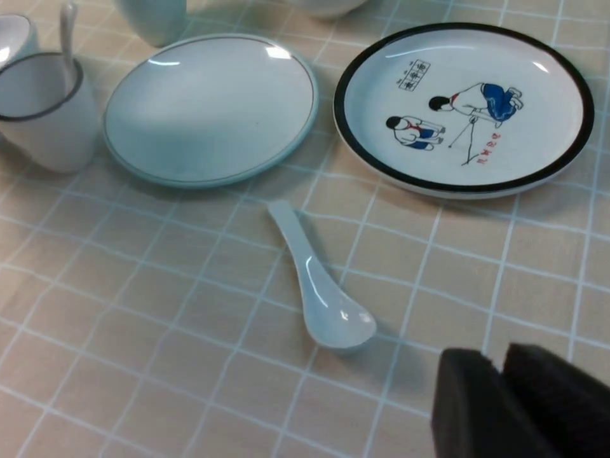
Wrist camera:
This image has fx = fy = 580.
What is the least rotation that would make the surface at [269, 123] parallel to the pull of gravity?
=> about 79 deg
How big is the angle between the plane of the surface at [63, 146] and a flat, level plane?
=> about 75 deg
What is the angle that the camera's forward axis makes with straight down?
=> about 36 deg
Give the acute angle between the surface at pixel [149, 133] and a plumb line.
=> about 80 deg
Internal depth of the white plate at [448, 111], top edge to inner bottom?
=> about 2 cm
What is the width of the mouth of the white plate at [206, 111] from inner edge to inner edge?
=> about 16 cm
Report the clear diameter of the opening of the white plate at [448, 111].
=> about 18 cm
